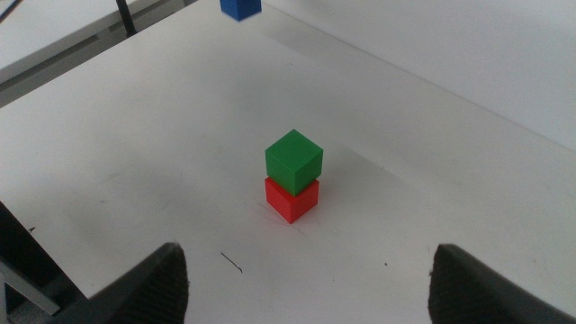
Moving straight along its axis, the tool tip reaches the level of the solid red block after 14.0 in.
